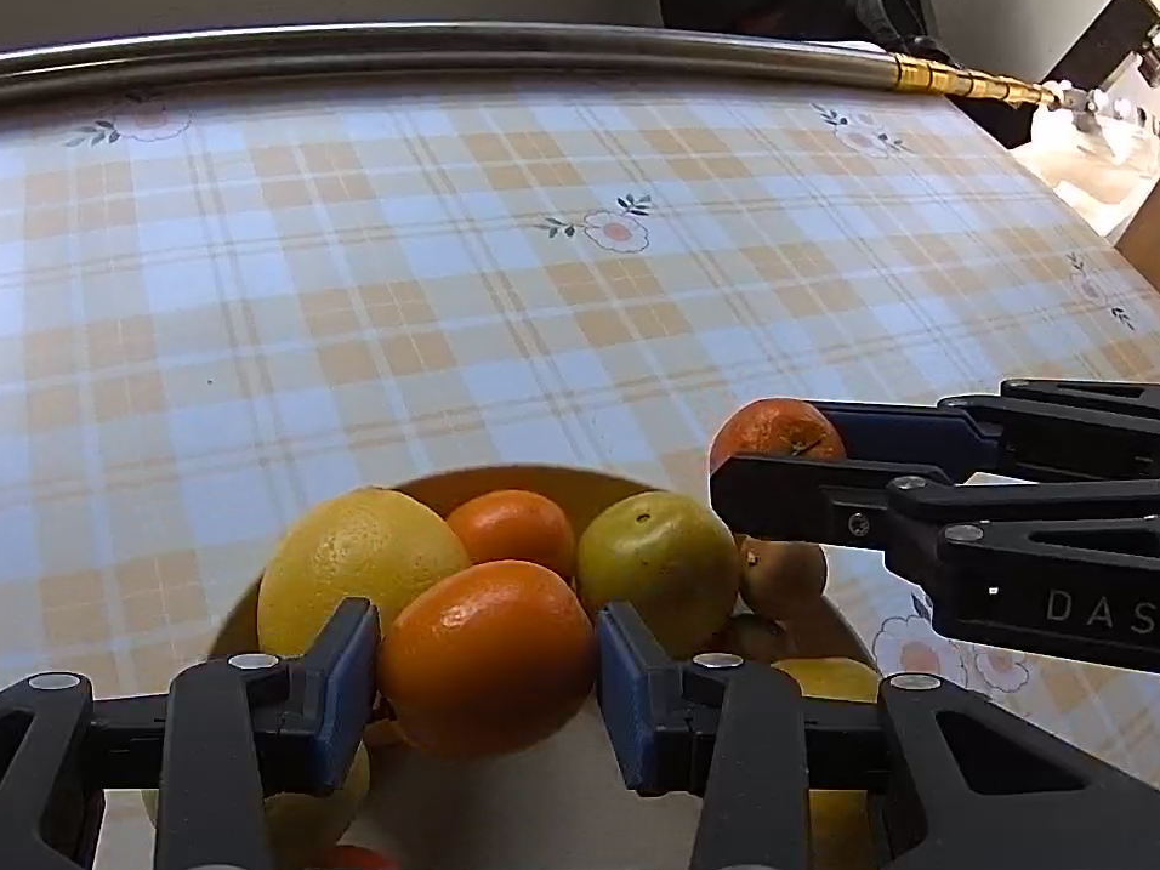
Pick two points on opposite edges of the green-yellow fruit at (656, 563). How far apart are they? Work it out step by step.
True size ≈ 4.6 cm
Edge pixels: (586, 529), (734, 602)
Size in the image = √((734 − 586)² + (602 − 529)²) = 165 px
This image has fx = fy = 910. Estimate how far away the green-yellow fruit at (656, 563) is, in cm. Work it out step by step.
Distance = focal length × true size / size in the image = 910 × 4.6 / 165 = 25.4 cm
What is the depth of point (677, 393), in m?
0.343
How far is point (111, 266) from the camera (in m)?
0.332
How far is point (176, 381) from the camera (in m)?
0.301
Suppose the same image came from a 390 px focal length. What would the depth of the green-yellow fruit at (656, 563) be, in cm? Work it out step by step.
Distance = focal length × true size / size in the image = 390 × 4.6 / 165 = 10.9 cm
